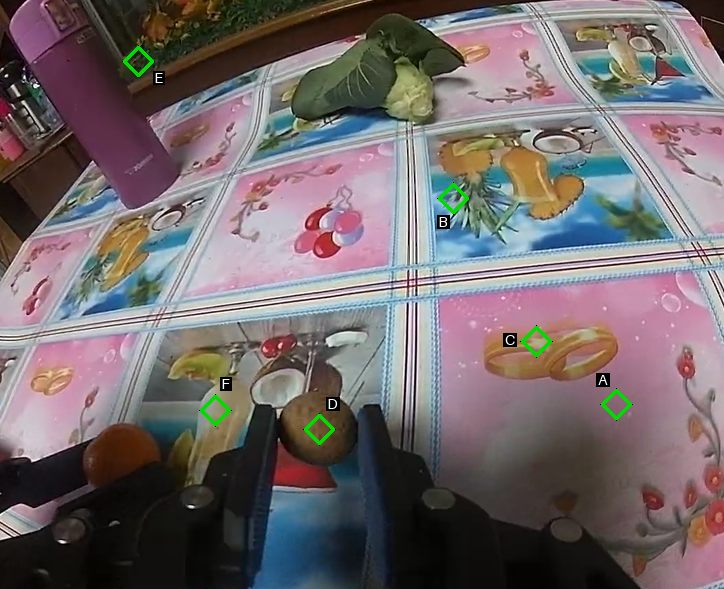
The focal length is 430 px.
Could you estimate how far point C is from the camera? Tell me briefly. Roughly 15.6 centimeters.
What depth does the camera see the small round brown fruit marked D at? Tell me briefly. Roughly 11.2 centimeters.
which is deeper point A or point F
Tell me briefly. It would be point F.
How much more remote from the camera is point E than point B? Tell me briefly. About 88.9 centimeters.
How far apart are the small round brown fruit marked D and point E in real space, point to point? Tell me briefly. Best guess: 148.2 centimeters.
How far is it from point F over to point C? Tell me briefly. It comes to 13.8 centimeters.
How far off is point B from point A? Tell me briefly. The distance is about 13.8 centimeters.
